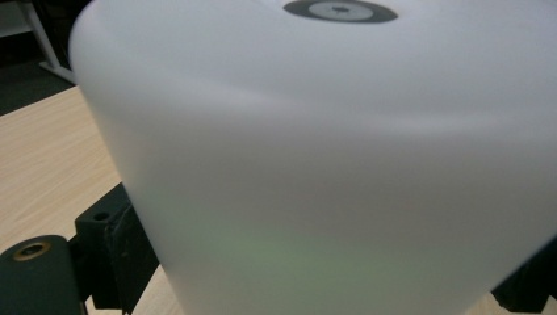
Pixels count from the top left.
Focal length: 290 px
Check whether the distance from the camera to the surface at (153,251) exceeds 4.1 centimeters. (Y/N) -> Y
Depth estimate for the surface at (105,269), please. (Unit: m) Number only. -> 0.068
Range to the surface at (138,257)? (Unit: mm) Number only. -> 77
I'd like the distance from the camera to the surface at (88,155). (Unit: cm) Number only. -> 29.7
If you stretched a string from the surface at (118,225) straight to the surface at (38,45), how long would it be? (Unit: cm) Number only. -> 237.4
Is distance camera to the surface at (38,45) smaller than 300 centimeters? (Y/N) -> Y
